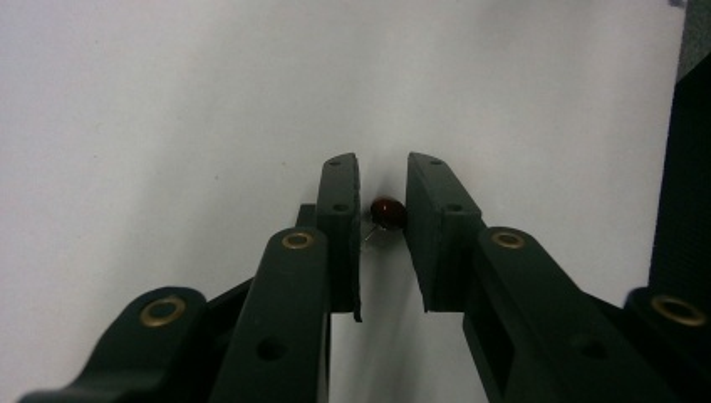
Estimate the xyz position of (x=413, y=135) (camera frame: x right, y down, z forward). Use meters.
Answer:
(0.019, -0.022, 0.121)

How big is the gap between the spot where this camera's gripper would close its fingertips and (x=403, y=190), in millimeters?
7

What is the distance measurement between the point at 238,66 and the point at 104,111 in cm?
4.8

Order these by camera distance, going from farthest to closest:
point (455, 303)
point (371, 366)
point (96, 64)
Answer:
1. point (96, 64)
2. point (371, 366)
3. point (455, 303)

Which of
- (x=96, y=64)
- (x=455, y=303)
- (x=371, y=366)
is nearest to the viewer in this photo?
(x=455, y=303)

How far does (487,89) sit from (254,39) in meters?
0.08

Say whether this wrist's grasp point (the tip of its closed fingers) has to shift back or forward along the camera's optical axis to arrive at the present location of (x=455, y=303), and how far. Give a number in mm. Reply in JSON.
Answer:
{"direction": "back", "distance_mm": 35}

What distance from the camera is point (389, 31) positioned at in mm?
129

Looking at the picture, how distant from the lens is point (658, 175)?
4.58 inches

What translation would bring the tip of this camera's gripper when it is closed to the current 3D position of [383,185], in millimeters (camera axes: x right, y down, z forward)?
(-1, -7, 3)

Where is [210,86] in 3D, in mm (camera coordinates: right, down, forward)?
(-50, -40, 125)

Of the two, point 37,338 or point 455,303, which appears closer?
point 455,303

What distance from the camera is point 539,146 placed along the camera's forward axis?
0.12m

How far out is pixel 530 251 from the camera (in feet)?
0.22

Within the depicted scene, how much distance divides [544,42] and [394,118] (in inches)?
2.38

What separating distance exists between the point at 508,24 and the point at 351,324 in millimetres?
116

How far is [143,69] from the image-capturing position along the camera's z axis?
12.7 centimetres

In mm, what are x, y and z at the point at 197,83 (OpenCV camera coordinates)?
(-55, -41, 125)

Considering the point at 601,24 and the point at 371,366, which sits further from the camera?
the point at 601,24

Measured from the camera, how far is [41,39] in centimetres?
12.9

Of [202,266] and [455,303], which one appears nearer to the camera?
[455,303]

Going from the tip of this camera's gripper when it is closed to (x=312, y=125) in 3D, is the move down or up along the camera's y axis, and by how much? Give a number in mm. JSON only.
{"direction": "up", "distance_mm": 28}

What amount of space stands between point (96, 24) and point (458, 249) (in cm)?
14.8

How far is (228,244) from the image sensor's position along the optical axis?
11.4 cm

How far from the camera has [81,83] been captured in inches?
4.94

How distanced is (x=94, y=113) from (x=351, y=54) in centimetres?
9.0

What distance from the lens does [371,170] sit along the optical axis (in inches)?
4.66
